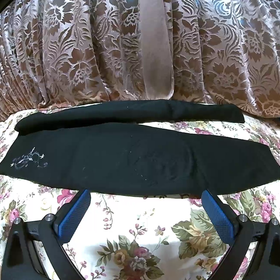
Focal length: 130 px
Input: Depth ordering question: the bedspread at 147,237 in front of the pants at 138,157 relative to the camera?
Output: Yes.
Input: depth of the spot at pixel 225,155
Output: Close to 26.2 centimetres.
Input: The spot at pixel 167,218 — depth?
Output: Depth: 16.6 centimetres.
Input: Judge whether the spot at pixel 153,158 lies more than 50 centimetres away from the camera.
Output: No.
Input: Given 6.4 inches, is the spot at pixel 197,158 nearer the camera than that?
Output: No.
